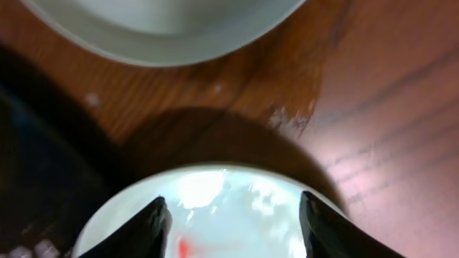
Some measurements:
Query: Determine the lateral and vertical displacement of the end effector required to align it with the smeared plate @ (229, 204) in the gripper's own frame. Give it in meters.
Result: right by 0.001 meters, down by 0.033 meters
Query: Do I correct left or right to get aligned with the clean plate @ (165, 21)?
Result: left
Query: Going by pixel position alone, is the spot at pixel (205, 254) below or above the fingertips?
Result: below
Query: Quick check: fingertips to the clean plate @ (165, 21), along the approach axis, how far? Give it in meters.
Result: 0.064 meters
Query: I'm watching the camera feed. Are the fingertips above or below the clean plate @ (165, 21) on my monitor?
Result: below
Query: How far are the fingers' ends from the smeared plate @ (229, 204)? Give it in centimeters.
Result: 5.3 centimeters
